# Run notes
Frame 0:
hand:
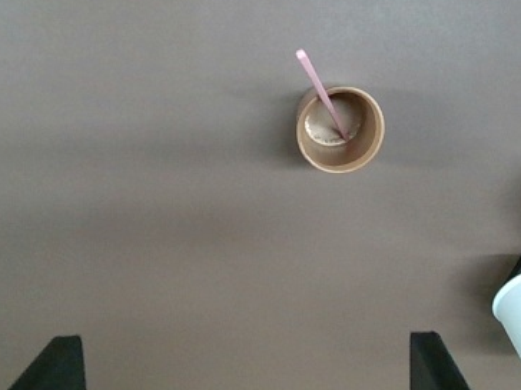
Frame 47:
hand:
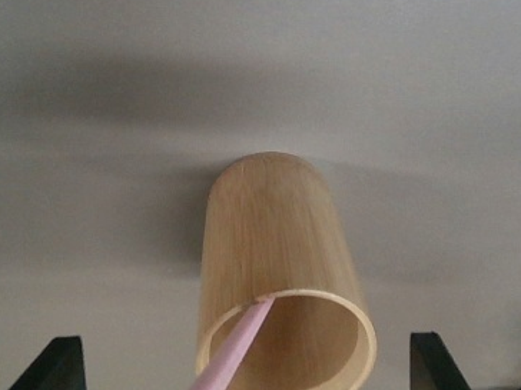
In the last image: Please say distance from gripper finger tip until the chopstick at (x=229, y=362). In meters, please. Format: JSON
{"estimate_m": 0.010}
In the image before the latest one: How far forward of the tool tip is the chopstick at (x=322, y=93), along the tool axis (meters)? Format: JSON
{"estimate_m": 0.352}
